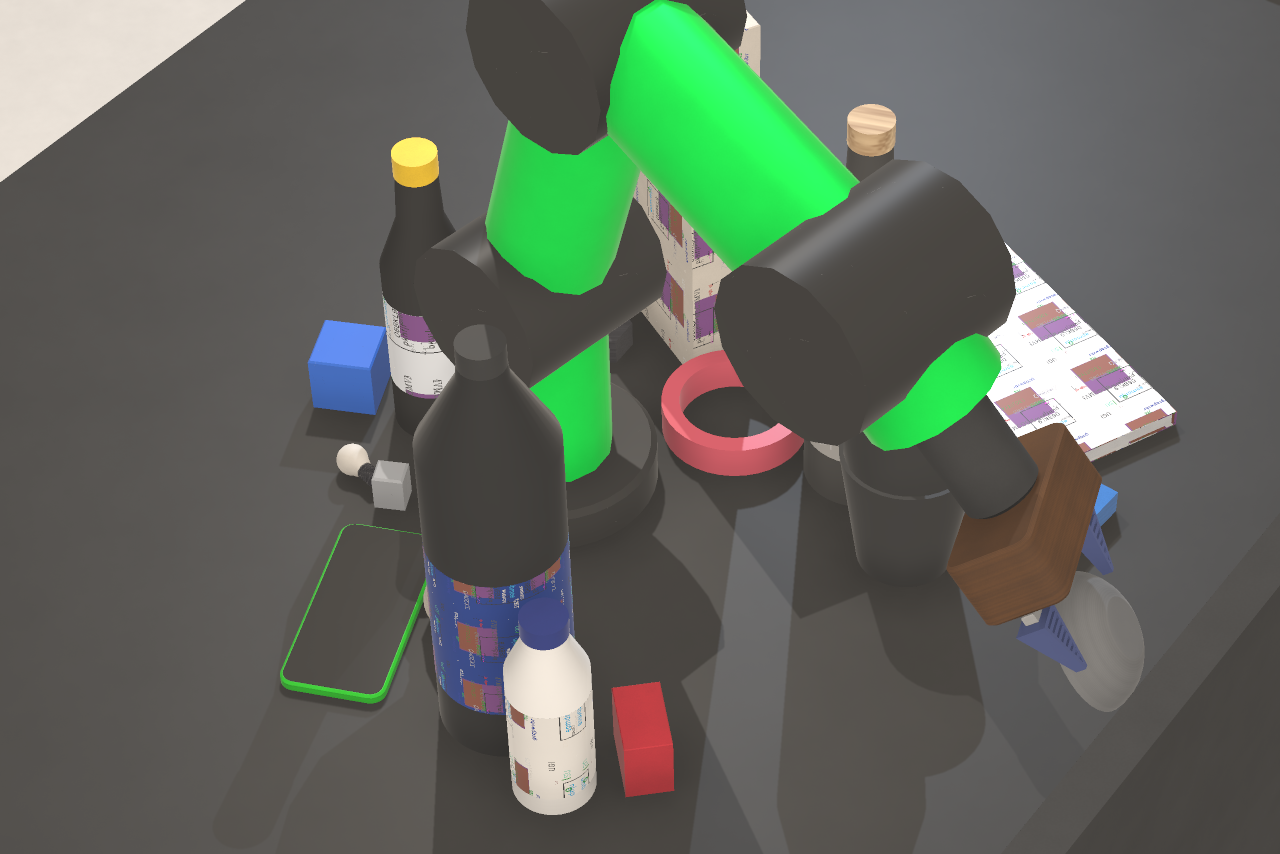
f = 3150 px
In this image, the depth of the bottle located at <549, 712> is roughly 1.86 m.
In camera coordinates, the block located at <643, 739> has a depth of 1.91 m.
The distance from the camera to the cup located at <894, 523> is 2.00 m.
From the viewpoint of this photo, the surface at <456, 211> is 2.34 m away.
